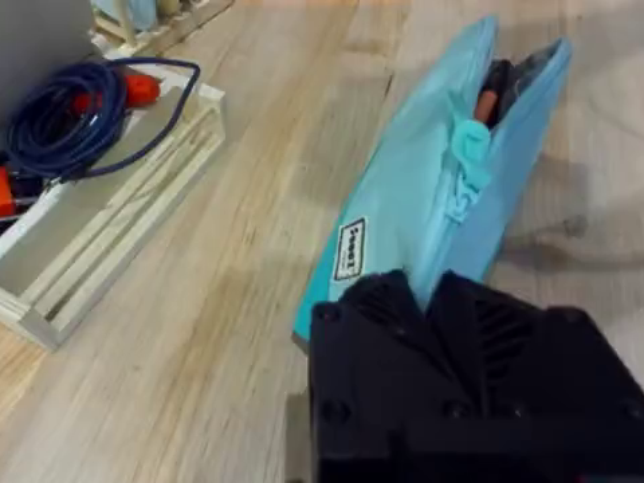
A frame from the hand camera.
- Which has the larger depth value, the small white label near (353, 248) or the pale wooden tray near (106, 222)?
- The pale wooden tray.
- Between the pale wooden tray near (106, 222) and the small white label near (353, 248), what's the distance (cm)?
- Around 14 cm.
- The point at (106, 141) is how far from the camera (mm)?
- Around 275 mm.
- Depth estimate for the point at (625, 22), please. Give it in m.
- Around 0.45 m.
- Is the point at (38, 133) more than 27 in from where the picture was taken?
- No.
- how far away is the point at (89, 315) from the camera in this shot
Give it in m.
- Around 0.27 m.
